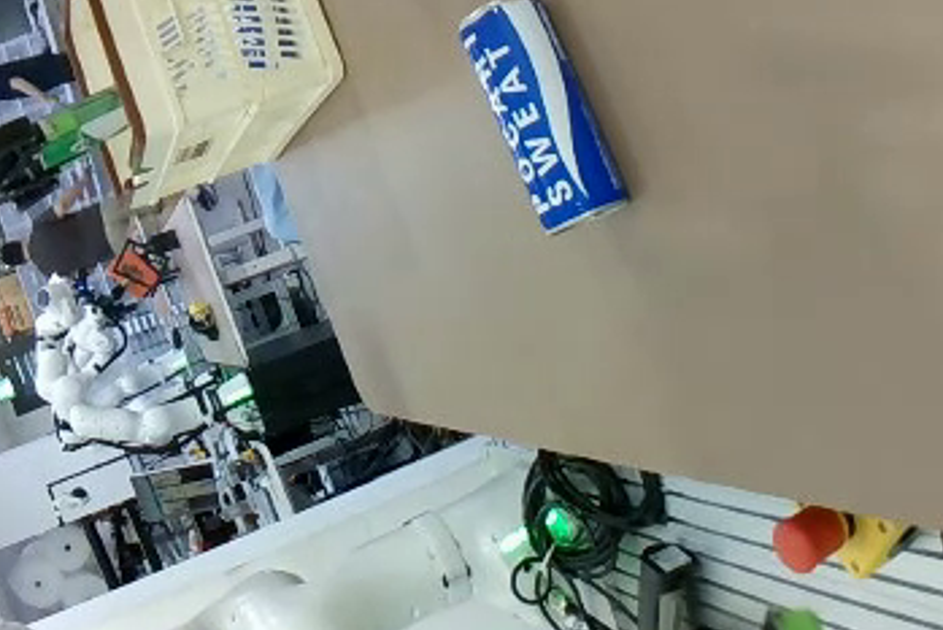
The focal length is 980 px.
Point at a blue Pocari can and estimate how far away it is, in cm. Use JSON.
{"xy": [574, 185], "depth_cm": 51.1}
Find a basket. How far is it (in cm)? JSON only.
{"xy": [206, 20], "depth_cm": 79.5}
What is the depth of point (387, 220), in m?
0.88
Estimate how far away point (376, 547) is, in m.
1.07
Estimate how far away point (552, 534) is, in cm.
100.1
